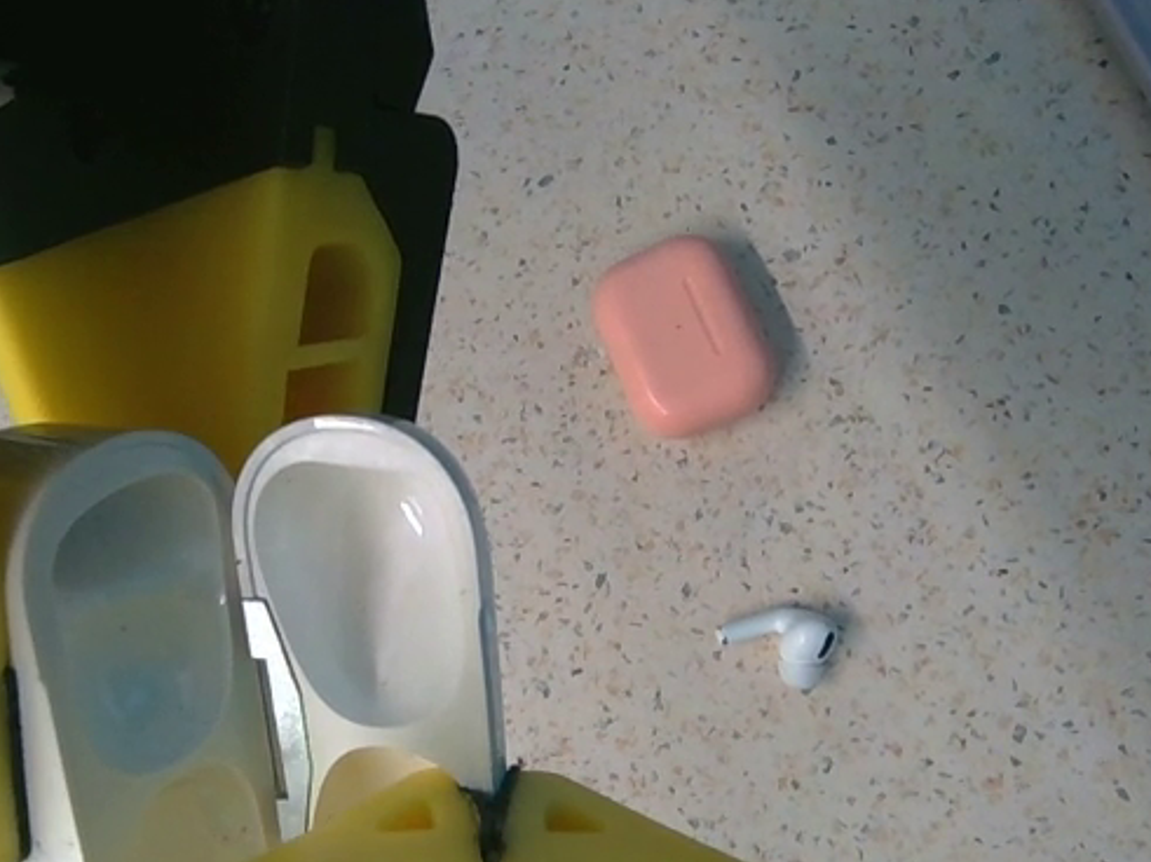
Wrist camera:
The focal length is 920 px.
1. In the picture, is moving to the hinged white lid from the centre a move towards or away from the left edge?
Towards
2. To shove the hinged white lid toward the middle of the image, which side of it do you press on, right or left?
Left
